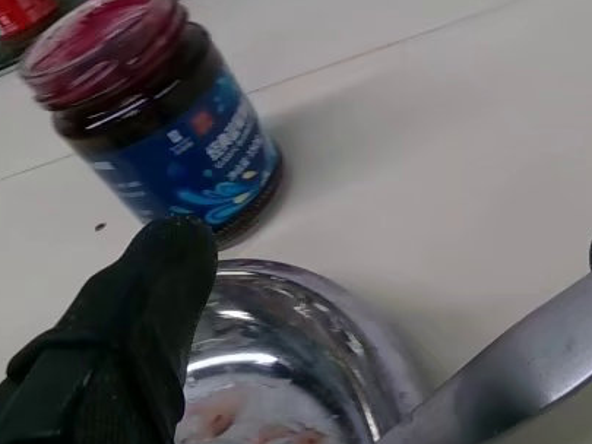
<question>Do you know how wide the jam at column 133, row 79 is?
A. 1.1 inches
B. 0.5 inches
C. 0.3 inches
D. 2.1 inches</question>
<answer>D.</answer>
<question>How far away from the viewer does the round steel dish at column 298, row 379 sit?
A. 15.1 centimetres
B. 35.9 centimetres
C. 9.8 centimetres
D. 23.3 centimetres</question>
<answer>A.</answer>
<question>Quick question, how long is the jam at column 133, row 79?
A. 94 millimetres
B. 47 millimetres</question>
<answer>A.</answer>
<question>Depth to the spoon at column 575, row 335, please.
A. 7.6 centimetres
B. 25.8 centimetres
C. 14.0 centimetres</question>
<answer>A.</answer>
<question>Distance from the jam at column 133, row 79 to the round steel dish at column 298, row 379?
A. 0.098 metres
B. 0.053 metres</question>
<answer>A.</answer>
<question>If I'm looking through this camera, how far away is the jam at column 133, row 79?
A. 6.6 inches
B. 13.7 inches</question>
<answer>A.</answer>
